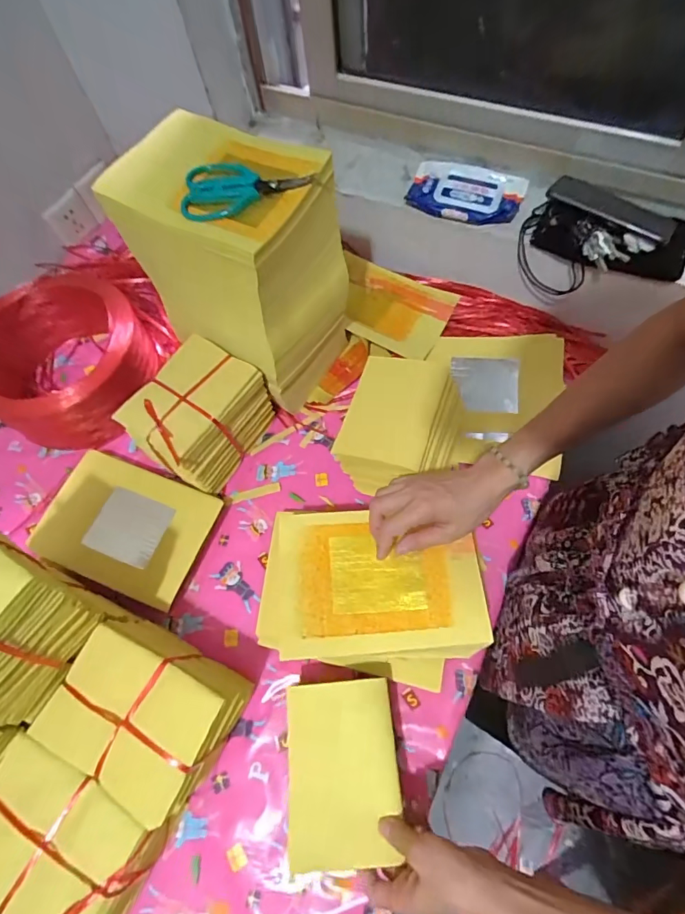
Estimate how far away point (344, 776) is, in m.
0.466
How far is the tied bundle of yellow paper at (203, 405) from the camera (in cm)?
65.7
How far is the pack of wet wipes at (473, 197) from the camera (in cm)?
70.6
